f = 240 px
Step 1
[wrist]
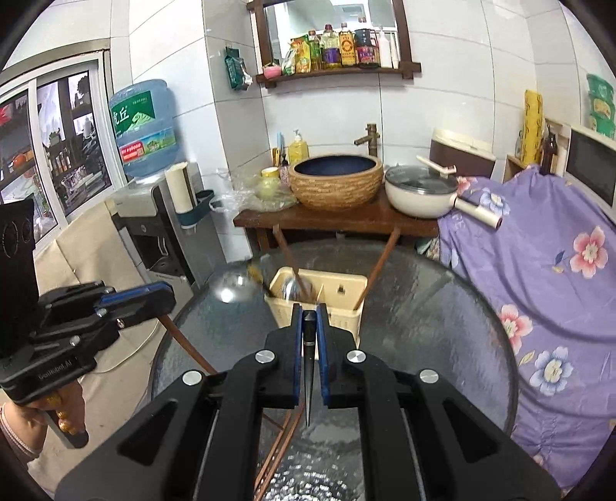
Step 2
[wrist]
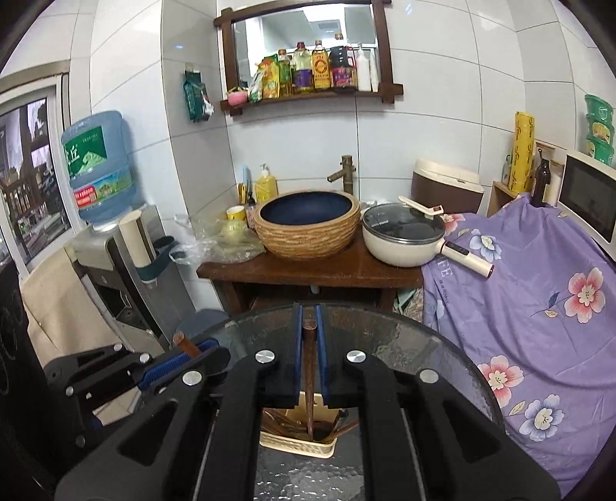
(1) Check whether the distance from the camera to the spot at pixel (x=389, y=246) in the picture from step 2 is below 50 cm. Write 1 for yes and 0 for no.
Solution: 0
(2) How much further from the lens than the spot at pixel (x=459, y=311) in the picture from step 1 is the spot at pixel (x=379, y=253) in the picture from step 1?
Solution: 21.7 cm.
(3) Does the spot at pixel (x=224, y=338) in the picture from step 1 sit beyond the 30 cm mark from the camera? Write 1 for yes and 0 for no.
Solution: 1
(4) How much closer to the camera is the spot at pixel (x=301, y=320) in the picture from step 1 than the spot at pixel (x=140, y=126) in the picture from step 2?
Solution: 51.0 cm.
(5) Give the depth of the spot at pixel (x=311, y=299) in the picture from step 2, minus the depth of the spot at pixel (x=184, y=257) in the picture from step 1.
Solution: 15.8 cm.
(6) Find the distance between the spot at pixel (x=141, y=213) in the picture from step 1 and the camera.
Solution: 76.3 cm.
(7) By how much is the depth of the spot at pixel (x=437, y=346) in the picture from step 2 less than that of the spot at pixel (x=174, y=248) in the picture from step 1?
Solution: 38.7 cm.
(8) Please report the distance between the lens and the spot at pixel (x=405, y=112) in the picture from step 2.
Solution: 82.6 cm.
